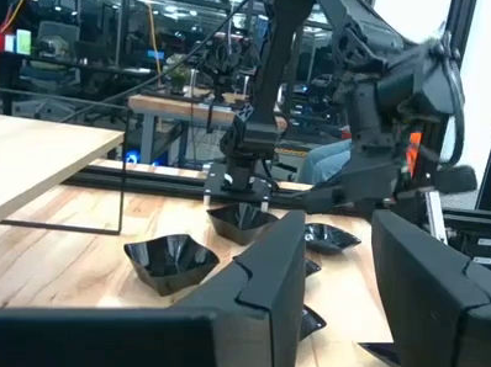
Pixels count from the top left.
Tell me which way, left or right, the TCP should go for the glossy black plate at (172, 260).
Left for the glossy black plate at (172, 260).
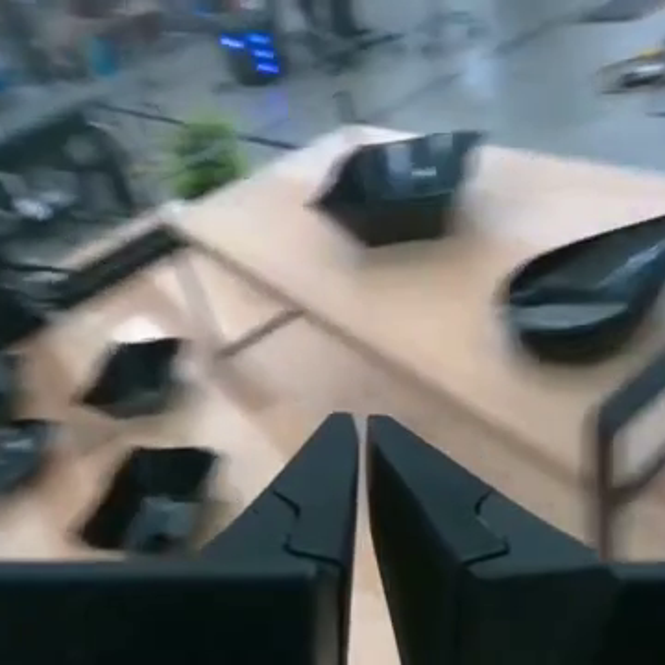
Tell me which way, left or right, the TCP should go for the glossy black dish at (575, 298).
Right for the glossy black dish at (575, 298).
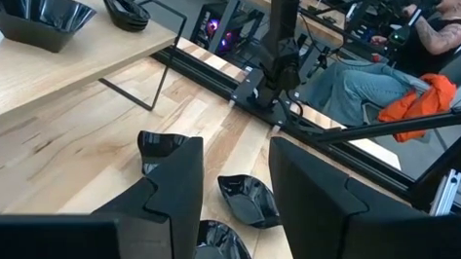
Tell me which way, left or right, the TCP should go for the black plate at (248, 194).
Right for the black plate at (248, 194).
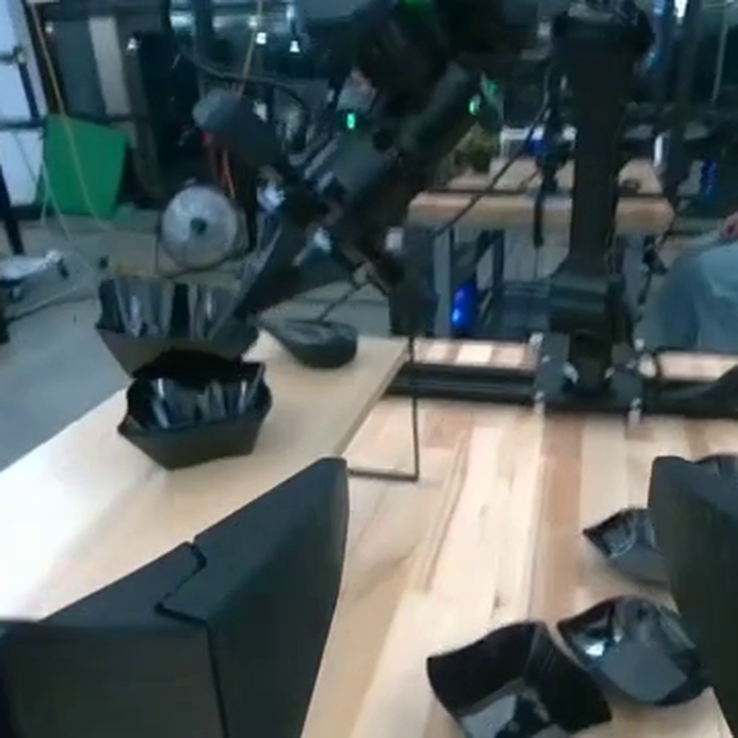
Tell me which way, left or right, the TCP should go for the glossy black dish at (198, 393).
Left for the glossy black dish at (198, 393).
